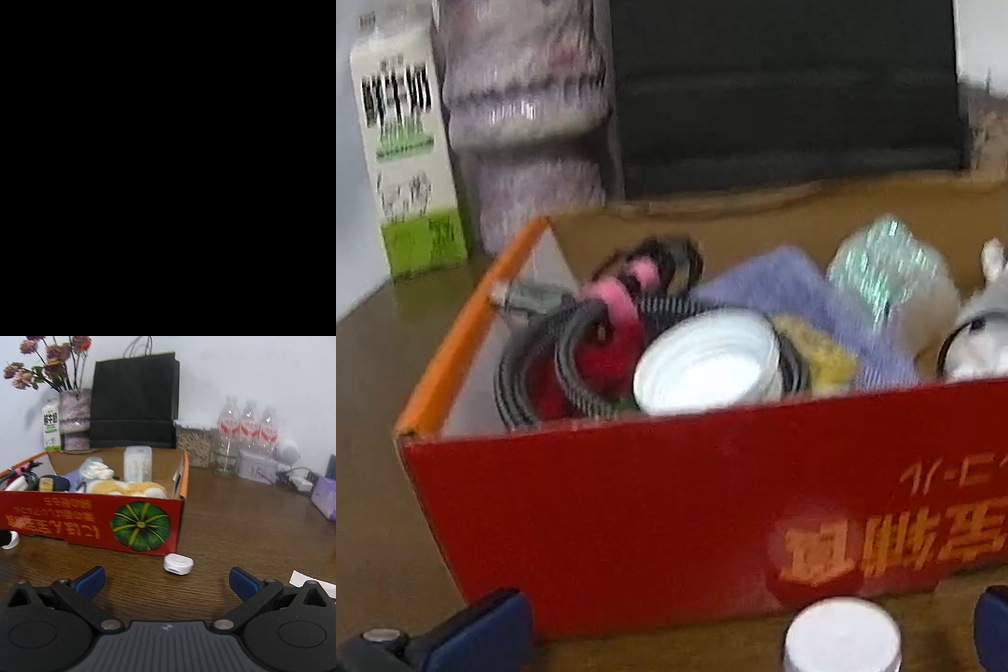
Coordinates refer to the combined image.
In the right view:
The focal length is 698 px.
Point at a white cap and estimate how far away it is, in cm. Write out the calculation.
Pixel: (841, 651)
Edges: (781, 653), (902, 653)
Span in the image = 902 - 781 = 121 px
Real span ≈ 3.0 cm
Distance = focal length * real span / span in the image = 698 * 3.0 / 121 = 17.3 cm
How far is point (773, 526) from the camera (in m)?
0.17
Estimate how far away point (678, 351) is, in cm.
19.8
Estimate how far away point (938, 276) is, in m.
0.29
